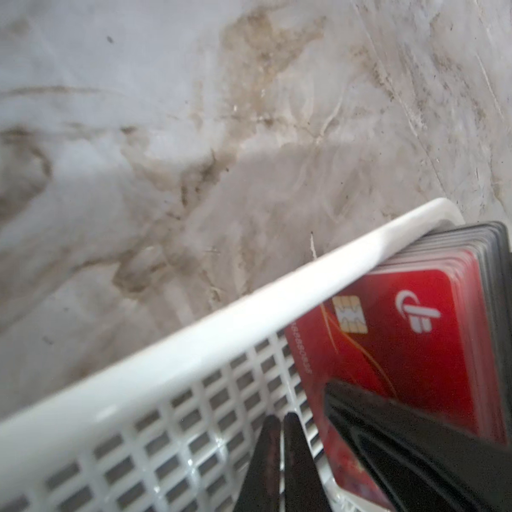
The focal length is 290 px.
### Quick one: lateral offset from the jaws to the white basket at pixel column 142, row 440?
1) 1.4 inches to the left
2) 1.4 inches to the right
1) 1.4 inches to the left

